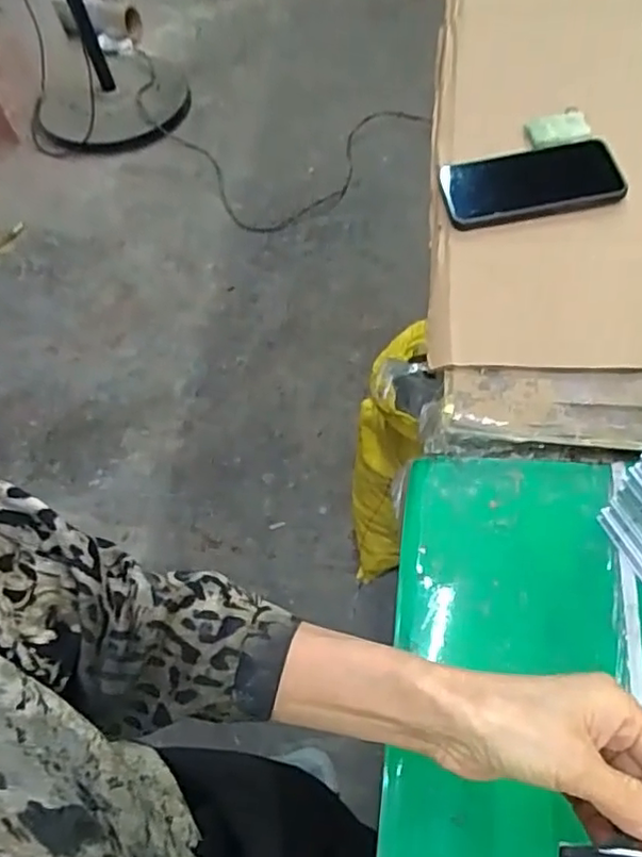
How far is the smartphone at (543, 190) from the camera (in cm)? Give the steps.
Edges: (442, 200), (619, 168)
Actual span parallel to the image plane ≈ 16.7 cm
Span in pixels = √((619 − 442)² + (200 − 168)²) = 180 px
Focal length ≈ 650 px
Depth = focal length × actual span / span in pixels = 650 × 16.7 / 180 = 60.3 cm
